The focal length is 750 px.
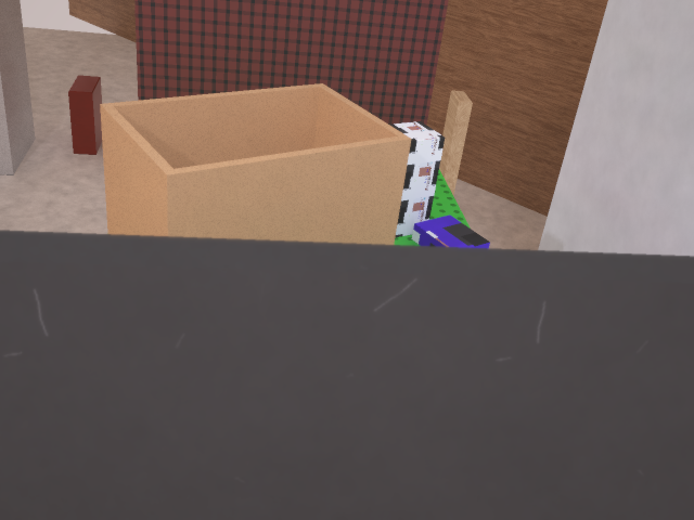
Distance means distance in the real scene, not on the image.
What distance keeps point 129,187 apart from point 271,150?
235mm

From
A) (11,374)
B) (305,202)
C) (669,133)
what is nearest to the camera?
(11,374)

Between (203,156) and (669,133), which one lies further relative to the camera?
(669,133)

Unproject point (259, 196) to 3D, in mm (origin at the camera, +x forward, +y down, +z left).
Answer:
(799, -68, 93)

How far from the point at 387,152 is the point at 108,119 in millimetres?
317

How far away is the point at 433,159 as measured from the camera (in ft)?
3.55

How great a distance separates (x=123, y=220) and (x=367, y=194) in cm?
28.7

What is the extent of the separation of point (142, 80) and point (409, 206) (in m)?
0.61

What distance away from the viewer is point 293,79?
1.43 metres

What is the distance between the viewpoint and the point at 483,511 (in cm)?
33.3

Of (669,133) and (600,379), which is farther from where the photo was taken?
(669,133)

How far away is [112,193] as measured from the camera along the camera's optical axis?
2.939 ft

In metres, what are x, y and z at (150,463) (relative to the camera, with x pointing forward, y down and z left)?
(0.293, 0.079, 0.077)

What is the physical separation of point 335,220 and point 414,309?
2.012 feet

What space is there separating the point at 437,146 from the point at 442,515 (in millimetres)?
799

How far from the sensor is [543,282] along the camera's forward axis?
26.9 centimetres

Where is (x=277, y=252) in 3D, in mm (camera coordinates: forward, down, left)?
(263, -2, 24)

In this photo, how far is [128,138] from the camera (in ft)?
2.63

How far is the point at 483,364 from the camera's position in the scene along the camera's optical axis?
0.29m

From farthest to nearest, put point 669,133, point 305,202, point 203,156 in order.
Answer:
point 669,133 > point 203,156 > point 305,202

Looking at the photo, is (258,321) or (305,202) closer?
(258,321)

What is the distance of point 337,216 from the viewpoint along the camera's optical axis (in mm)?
876

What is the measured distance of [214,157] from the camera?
0.97 metres
